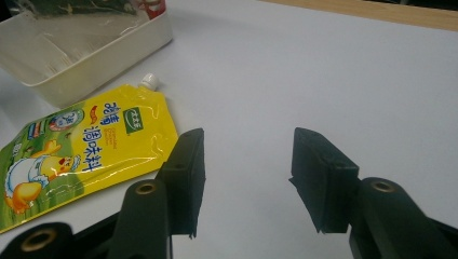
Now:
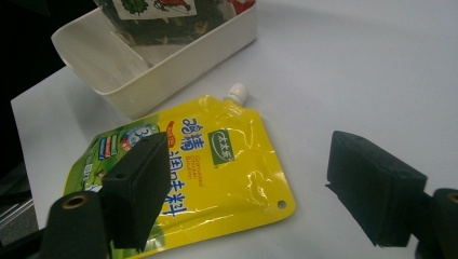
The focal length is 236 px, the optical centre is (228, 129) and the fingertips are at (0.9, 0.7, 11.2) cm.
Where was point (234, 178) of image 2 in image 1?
[141, 141]
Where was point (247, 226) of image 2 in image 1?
[147, 170]
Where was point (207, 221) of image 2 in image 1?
[118, 171]
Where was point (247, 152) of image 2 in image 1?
[153, 122]
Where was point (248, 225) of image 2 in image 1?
[148, 169]
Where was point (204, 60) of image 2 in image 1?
[124, 57]
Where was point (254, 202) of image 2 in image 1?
[153, 154]
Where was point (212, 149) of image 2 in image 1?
[125, 122]
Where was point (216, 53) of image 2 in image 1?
[135, 51]
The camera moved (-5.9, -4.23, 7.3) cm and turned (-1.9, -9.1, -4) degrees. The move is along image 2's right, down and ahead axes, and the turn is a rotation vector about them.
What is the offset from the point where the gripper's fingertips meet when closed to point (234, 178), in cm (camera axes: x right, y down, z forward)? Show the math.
Same point in image 1: (141, 141)
Lens distortion: small
Corrected for the turn = (141, 141) rotated by (1.9, 9.1, 4) degrees = (181, 128)
Shift in x = 181 - 234 = -53 px
Pixels from centre = 181 - 228 = -47 px
Depth = (focal length · move right - pixels from centre · move ahead) / shift = (236 · (-5.9) - (-47) · 7.3) / (-53) = (-1392.4 - (-343.1)) / (-53) = -1049.3 / (-53) = 19.8 cm
Right of the camera = (x - centre x) · depth / focal length = (234 - 228) · 19.8 / 236 = 0.5 cm
Down from the camera = (y - centre y) · depth / focal length = (178 - 129) · 19.8 / 236 = 4.1 cm
Offset = (right, down, depth) - fingertips = (0.5, 4.1, 19.8) - (0.9, 0.7, 11.2) = (-0.4, 3.4, 8.6) cm
Between the fingers? no
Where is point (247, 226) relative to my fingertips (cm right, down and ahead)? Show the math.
Same point in image 1: (147, 170)
Lens distortion: small
Corrected for the turn = (147, 170) rotated by (1.9, 9.1, 4) degrees = (185, 156)
Shift in y = 156 - 226 = -70 px
Pixels from centre = 156 - 129 = 27 px
Depth = (focal length · move down - pixels from centre · move ahead) / shift = (236 · (-4.23) - 27 · 7.3) / (-70) = (-998.28 - 197.1) / (-70) = -1195.38 / (-70) = 17.1 cm
Right of the camera = (x - centre x) · depth / focal length = (247 - 228) · 17.1 / 236 = 1.4 cm
Down from the camera = (y - centre y) · depth / focal length = (226 - 129) · 17.1 / 236 = 7.0 cm
Offset = (right, down, depth) - fingertips = (1.4, 7.0, 17.1) - (0.9, 0.7, 11.2) = (0.5, 6.3, 5.9) cm
Between the fingers? no
